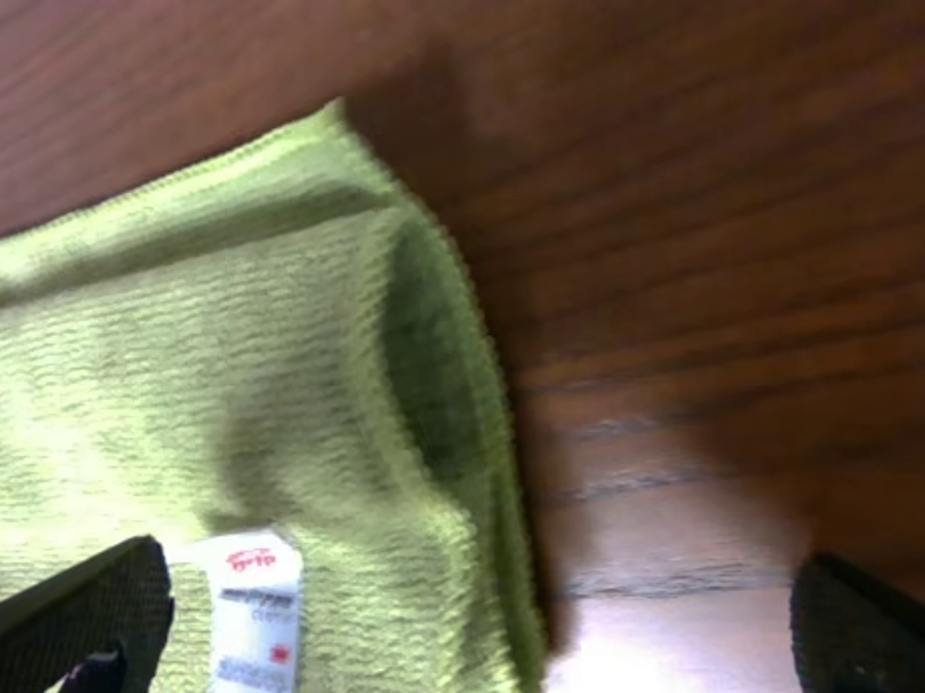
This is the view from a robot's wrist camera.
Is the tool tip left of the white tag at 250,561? No
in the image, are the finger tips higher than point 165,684 Yes
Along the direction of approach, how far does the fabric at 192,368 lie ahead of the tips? Approximately 2.5 cm
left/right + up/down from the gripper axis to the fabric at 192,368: 4.7 cm to the left, then 2.5 cm up
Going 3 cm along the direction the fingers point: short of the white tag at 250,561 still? No
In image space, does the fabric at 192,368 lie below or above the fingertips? Above
